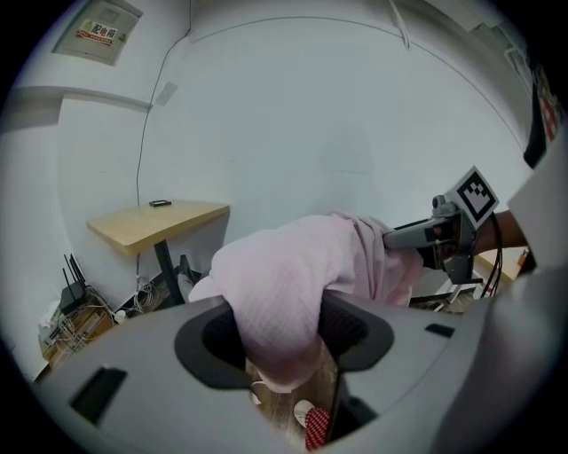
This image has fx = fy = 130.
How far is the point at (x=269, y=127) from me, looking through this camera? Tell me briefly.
That's 61.8 centimeters.
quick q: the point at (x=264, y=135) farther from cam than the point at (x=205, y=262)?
nope
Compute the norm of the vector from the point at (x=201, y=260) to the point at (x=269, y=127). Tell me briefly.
approx 104.6 centimeters
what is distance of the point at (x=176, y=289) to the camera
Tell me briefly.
Roughly 66.2 centimeters.
